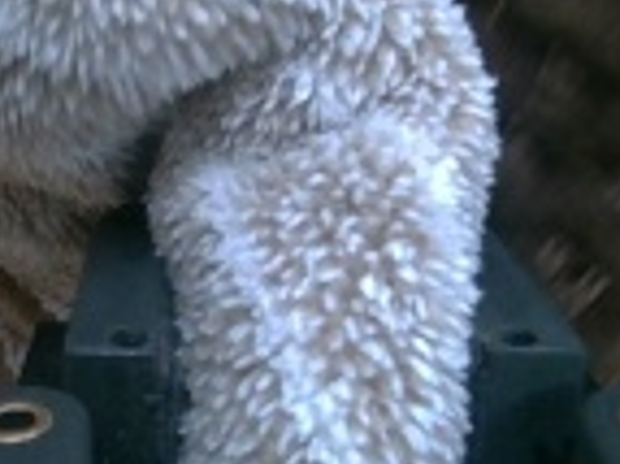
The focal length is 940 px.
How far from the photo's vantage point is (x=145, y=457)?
0.074 metres

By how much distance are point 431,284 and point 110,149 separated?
0.033 m

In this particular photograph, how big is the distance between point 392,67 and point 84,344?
0.036m

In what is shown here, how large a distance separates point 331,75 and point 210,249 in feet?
0.062

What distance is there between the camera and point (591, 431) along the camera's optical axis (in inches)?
2.95

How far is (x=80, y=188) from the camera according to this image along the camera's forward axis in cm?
9.4

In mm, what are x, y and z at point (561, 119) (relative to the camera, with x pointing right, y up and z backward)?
(23, 10, -90)

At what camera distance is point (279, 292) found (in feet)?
0.257

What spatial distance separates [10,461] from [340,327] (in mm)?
28

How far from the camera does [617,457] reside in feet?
0.236

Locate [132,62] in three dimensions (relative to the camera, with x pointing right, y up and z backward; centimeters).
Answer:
(-1.6, 1.5, -8.3)

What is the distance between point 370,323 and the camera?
0.077 meters

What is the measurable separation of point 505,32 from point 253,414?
0.133ft

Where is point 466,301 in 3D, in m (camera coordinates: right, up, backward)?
(0.013, -0.006, -0.082)

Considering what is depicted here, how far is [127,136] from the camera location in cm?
8.9

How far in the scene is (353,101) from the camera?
0.085m

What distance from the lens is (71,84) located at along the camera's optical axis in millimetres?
85
